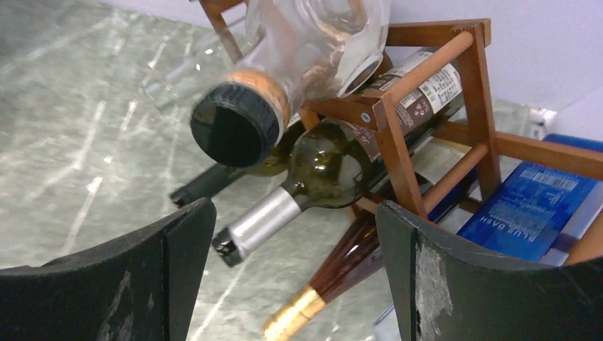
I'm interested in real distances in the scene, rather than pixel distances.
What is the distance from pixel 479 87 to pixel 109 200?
41.8cm

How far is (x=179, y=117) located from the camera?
16.82 inches

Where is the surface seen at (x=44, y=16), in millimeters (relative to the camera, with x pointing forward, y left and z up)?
(460, 395, 229)

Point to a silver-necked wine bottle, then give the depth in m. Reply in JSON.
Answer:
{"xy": [323, 167], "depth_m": 0.245}

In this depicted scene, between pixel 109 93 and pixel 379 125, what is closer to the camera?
pixel 379 125

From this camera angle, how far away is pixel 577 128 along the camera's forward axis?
0.477 metres

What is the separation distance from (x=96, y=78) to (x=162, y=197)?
0.682 feet

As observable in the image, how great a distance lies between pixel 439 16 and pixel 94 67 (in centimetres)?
48.3

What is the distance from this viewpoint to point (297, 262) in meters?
0.378

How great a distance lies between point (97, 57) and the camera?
0.446m

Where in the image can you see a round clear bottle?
[313,42]

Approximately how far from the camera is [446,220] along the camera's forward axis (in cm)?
32.7

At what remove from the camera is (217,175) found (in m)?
0.314

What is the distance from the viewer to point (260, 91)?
107mm

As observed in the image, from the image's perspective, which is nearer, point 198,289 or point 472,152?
point 198,289

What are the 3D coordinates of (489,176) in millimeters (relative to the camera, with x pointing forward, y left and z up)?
(295, -176, -7)

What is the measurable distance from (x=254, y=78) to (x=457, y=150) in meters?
0.276

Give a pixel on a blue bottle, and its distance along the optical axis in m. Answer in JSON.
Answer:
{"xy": [527, 206], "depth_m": 0.261}

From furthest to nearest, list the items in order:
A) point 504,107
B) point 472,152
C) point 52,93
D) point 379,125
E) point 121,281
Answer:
point 504,107, point 52,93, point 472,152, point 379,125, point 121,281

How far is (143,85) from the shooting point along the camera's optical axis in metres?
0.439
